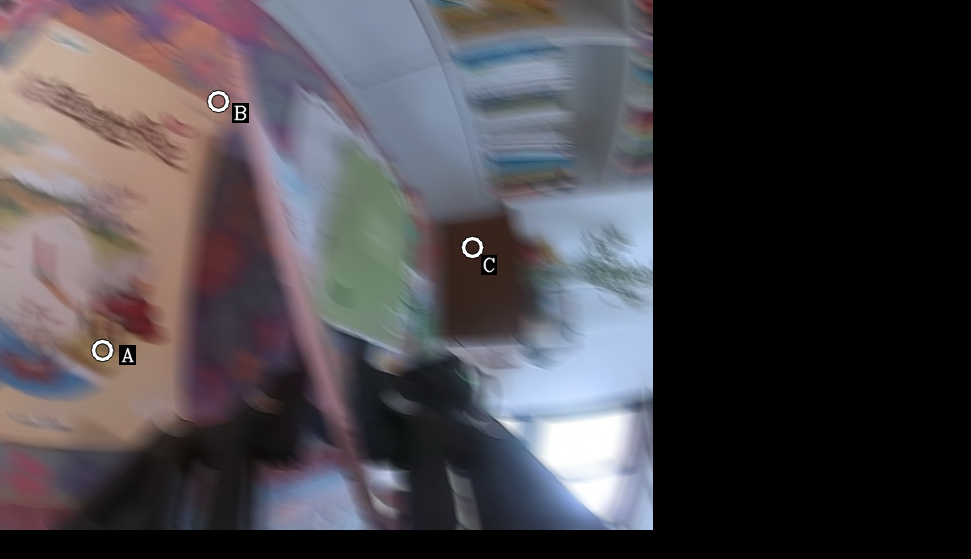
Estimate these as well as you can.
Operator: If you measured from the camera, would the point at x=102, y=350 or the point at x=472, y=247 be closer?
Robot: Closer: the point at x=102, y=350
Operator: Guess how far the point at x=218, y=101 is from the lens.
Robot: Estimated at 19.1 cm.
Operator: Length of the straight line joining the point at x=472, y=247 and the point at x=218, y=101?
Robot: The distance is about 74.6 cm.
